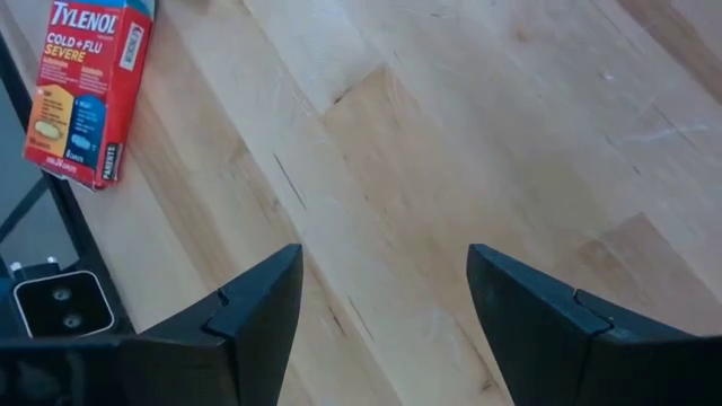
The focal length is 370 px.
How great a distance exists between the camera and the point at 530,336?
2.97 inches

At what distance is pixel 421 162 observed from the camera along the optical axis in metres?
0.18

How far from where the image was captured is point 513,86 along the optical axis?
164mm

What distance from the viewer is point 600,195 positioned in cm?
15.1

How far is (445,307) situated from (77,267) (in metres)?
0.26

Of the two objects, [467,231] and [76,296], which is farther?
[76,296]

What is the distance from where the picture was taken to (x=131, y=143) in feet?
0.81

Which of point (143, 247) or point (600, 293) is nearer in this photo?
point (600, 293)

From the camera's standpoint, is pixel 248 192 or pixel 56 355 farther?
pixel 248 192

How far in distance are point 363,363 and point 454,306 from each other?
0.06m

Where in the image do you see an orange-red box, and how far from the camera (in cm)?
(84, 91), 24.0 cm

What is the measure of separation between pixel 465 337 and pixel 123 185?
23.6 centimetres

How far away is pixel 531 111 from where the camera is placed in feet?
0.53

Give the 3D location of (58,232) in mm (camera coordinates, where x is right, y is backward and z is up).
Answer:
(-225, -272, -23)

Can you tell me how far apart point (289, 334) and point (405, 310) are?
9.8 cm

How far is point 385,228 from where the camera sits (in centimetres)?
18.4

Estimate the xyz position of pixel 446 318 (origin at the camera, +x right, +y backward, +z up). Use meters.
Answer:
(0.041, -0.172, -0.055)

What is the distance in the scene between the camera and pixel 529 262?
0.525 ft
